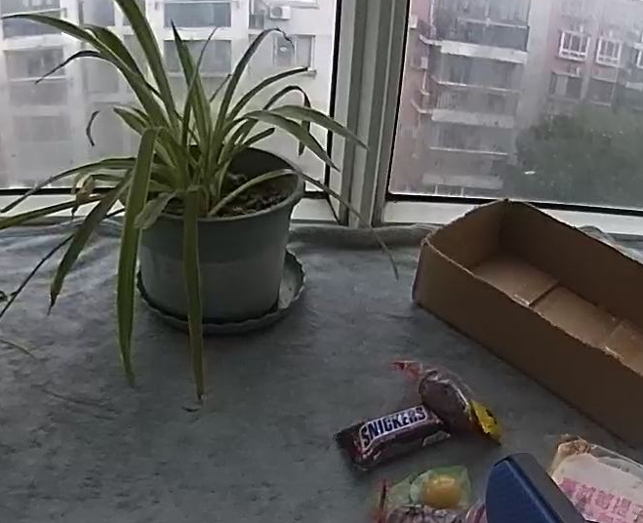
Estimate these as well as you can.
> Say which is more distant from the camera: the dark wrapped snack seen at [444, 395] or the gray blanket seen at [93, 515].
the dark wrapped snack
> Is the point at [475, 18] or is the point at [117, 351] the farther one from the camera?
the point at [475, 18]
> Depth of the potted plant seen at [220, 222] from the viewer?
0.429 meters
